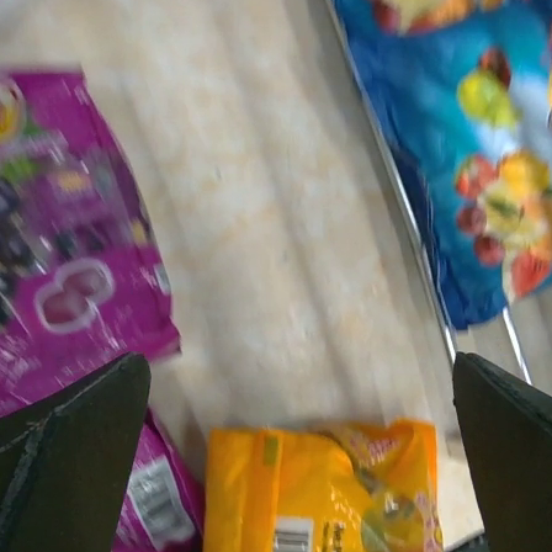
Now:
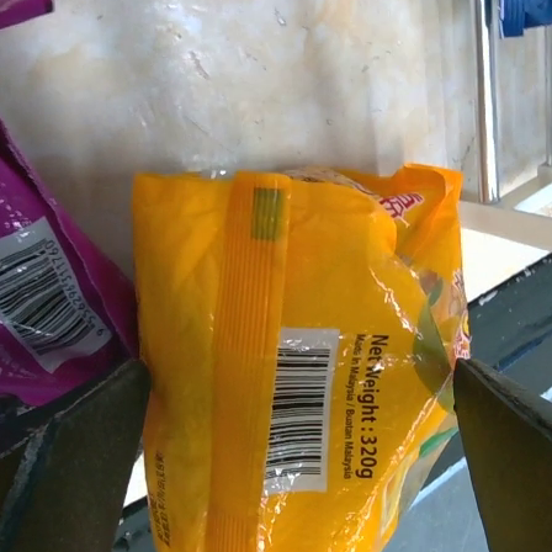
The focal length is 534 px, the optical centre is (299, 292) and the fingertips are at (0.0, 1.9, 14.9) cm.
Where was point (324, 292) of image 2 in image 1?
[302, 496]
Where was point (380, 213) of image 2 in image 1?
[335, 450]
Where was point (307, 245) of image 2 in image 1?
[293, 469]
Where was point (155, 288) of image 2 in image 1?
[214, 494]
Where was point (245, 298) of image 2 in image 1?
[258, 499]
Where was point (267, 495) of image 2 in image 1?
out of view
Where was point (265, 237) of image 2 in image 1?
[269, 464]
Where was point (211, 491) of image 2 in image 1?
out of view
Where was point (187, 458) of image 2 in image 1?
out of view
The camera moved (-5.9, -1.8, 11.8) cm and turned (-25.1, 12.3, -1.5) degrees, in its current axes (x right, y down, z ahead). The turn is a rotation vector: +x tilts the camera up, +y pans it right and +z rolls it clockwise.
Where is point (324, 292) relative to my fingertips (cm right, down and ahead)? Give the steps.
In image 1: (302, 496)
Lens distortion: small
With the camera's turn undone = (302, 496) rotated by (25.1, -12.3, 1.5) degrees = (185, 252)
Disparity in x = 185 - 324 = -139 px
Pixels from centre = 185 - 299 = -114 px
Depth = (focal length * move right - pixels from centre * move ahead) / disparity = (534 * (-5.9) - (-114) * 11.8) / (-139) = (-3150.6 - (-1345.2)) / (-139) = -1805.4 / (-139) = 13.0 cm
Right of the camera = (x - centre x) * depth / focal length = (324 - 299) * 13.0 / 534 = 0.6 cm
Down from the camera = (y - centre y) * depth / focal length = (292 - 292) * 13.0 / 534 = 0.0 cm
From the fingertips = (right, down, depth) - fingertips = (0.6, 0.0, 13.0) - (0.0, 1.9, 14.9) = (0.6, -1.9, -1.9) cm
Between the fingers? no
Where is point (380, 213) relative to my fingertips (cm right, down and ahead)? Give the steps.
In image 1: (335, 450)
Lens distortion: small
With the camera's turn undone = (335, 450) rotated by (25.1, -12.3, 1.5) degrees = (218, 210)
Disparity in x = 218 - 380 = -162 px
Pixels from centre = 218 - 299 = -81 px
Depth = (focal length * move right - pixels from centre * move ahead) / disparity = (534 * (-5.9) - (-81) * 11.8) / (-162) = (-3150.6 - (-955.8)) / (-162) = -2194.8 / (-162) = 13.5 cm
Right of the camera = (x - centre x) * depth / focal length = (380 - 299) * 13.5 / 534 = 2.0 cm
Down from the camera = (y - centre y) * depth / focal length = (213 - 292) * 13.5 / 534 = -2.0 cm
From the fingertips = (right, down, depth) - fingertips = (2.0, -2.0, 13.5) - (0.0, 1.9, 14.9) = (2.0, -3.9, -1.4) cm
Between the fingers? no
